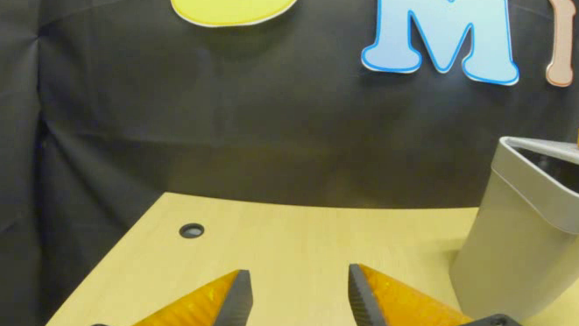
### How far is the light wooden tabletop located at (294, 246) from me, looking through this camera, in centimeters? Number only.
51.5

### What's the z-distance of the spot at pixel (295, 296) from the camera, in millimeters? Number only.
400

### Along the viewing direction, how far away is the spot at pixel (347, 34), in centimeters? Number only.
43.9

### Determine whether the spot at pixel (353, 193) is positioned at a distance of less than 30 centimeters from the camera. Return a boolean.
false

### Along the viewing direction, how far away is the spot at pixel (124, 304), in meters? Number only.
0.342

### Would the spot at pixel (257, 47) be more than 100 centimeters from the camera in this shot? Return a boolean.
false

